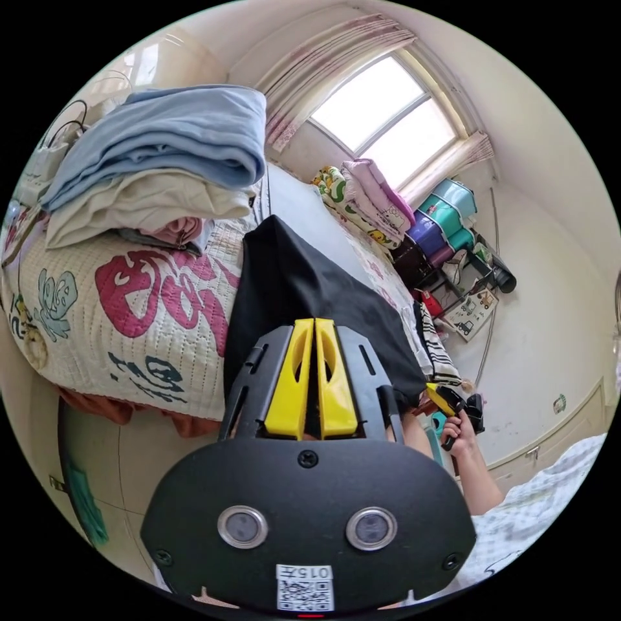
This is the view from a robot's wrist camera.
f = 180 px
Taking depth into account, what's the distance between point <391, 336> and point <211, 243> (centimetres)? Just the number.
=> 50.5
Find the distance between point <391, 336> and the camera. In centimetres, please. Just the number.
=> 49.8
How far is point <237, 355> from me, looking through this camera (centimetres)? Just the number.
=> 19.9
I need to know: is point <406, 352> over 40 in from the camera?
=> No
